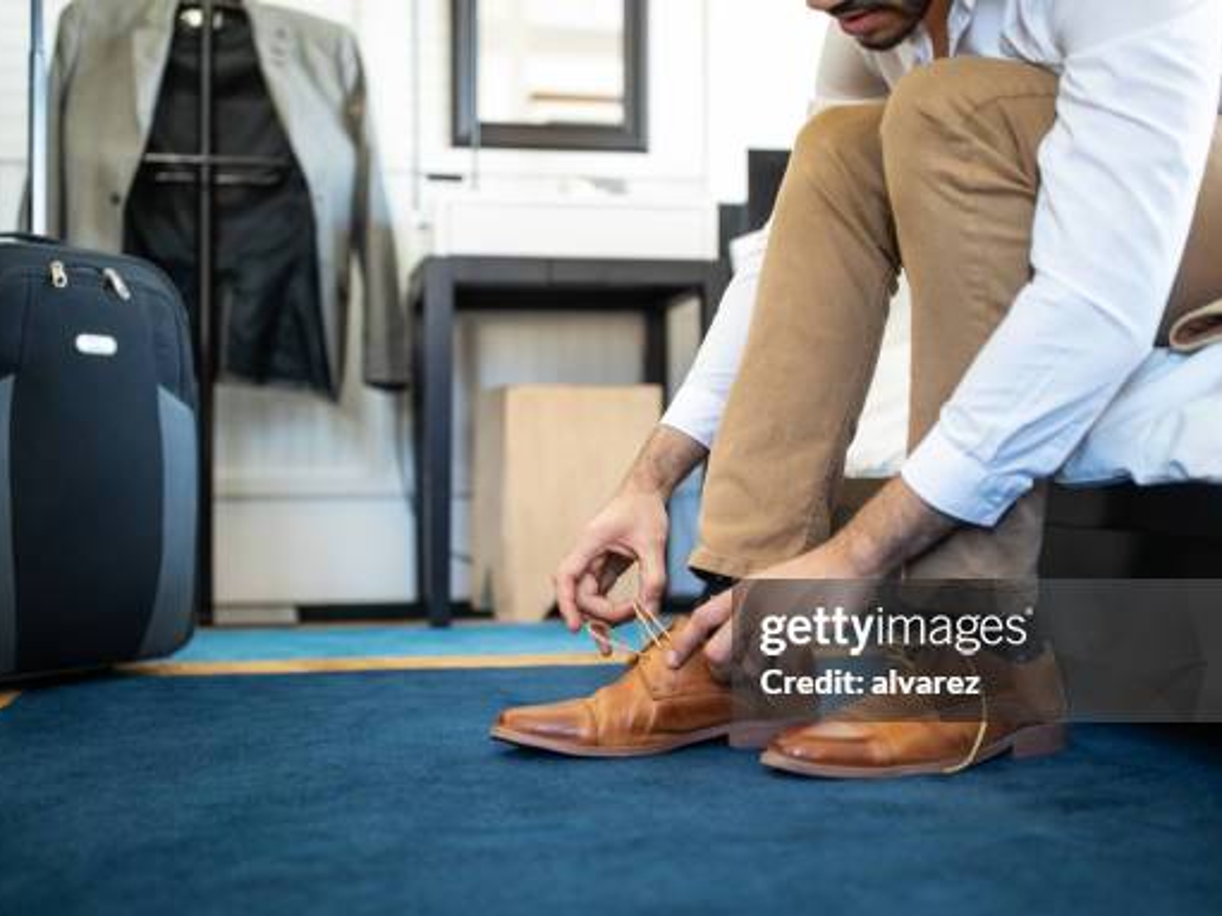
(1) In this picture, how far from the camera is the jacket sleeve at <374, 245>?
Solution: 12.9 feet
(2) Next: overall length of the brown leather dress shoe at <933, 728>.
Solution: 0.9 feet
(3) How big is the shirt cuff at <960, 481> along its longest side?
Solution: 0.3 feet
